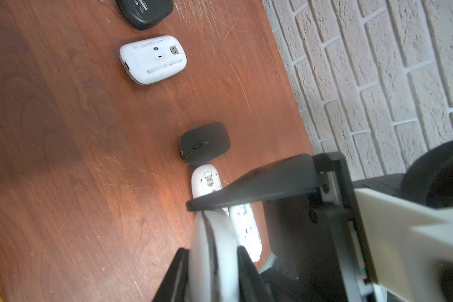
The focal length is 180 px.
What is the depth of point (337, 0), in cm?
46.4
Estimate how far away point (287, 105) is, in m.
0.549
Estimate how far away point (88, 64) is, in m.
0.237
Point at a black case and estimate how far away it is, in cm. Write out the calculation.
Position in the image: (145, 5)
Endpoints: (119, 8), (173, 8)
Size in the image = 173 - 119 = 54 px
True size ≈ 8.7 cm
Depth = focal length * true size / size in the image = 180 * 8.7 / 54 = 29.0 cm
